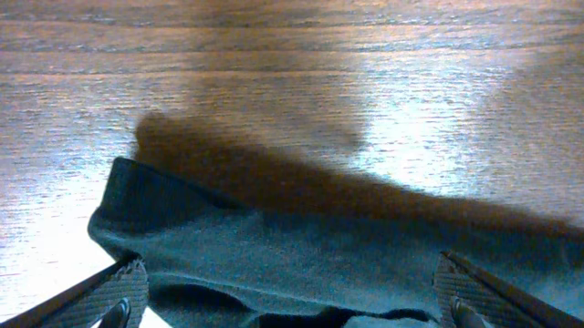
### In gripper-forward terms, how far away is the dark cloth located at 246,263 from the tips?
1.9 cm

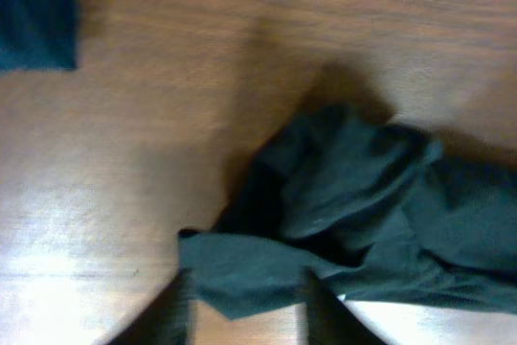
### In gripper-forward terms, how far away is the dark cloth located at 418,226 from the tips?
6.5 cm

